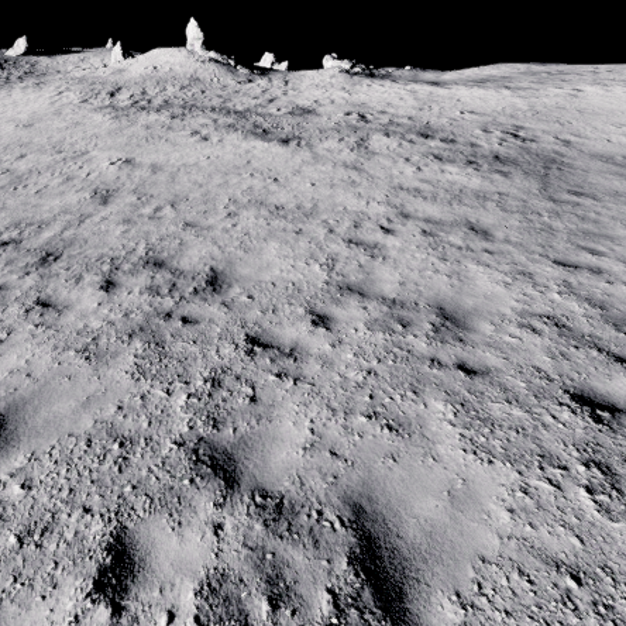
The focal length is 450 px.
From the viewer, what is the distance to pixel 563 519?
3567 mm

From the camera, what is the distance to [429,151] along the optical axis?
53.3ft

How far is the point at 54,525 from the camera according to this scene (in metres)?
3.85

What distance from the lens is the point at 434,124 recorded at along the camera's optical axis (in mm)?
20246

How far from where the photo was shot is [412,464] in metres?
4.18

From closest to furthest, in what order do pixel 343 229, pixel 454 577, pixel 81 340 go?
1. pixel 454 577
2. pixel 81 340
3. pixel 343 229

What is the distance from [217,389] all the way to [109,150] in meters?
17.0

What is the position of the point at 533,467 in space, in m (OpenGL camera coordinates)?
(2.02, -1.41, -4.06)

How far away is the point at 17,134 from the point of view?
22865 mm

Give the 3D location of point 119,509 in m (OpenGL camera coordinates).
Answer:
(-1.65, -1.68, -3.95)

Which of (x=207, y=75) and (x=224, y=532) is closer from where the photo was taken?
(x=224, y=532)

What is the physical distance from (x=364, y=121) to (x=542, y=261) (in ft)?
51.1

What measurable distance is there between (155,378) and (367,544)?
3.33 m

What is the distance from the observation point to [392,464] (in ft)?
13.8

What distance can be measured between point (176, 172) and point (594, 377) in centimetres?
1402

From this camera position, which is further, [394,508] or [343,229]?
[343,229]

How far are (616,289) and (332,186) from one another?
8.16 meters

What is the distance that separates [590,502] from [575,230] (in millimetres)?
7726

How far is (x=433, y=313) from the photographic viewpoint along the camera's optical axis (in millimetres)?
6788

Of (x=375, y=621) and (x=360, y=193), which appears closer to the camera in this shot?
(x=375, y=621)

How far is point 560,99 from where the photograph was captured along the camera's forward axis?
24.9 meters

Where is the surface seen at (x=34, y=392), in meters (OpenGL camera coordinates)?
(-3.31, -0.95, -5.53)

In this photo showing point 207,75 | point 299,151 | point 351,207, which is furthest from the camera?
point 207,75
